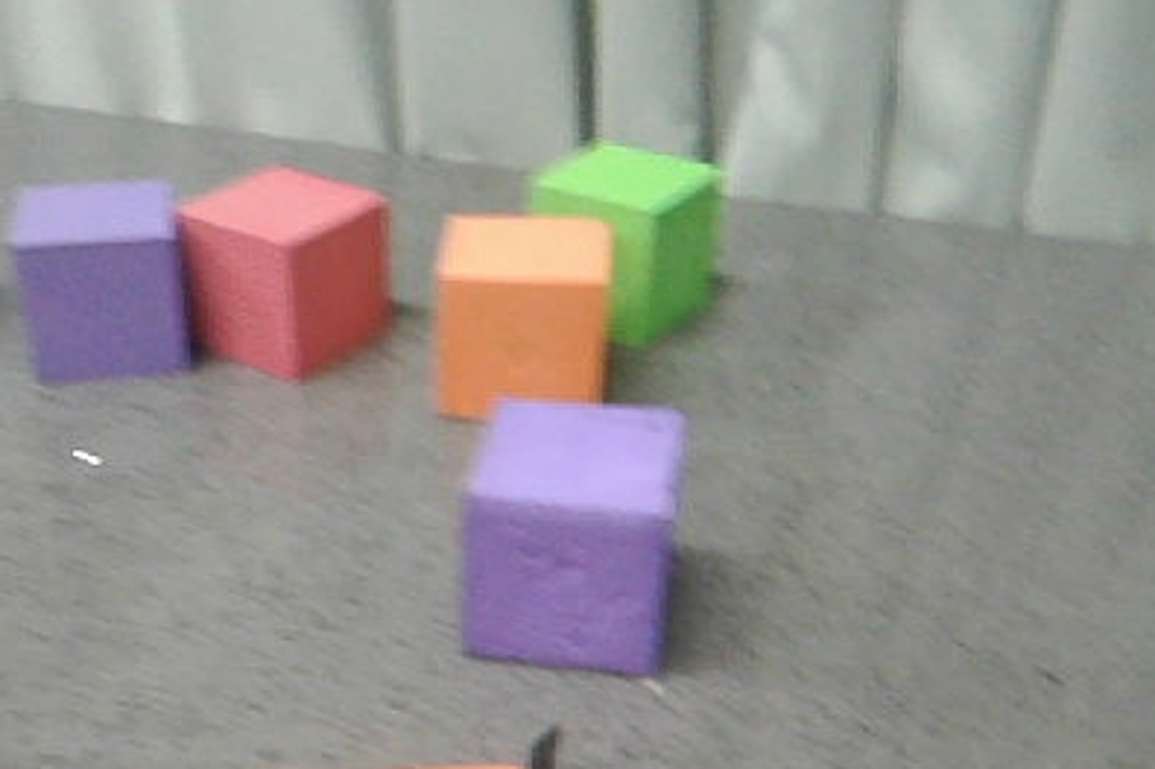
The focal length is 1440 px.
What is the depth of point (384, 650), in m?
0.439
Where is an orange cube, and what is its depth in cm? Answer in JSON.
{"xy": [521, 331], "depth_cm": 53.0}
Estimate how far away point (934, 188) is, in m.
0.719
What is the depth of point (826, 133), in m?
0.717
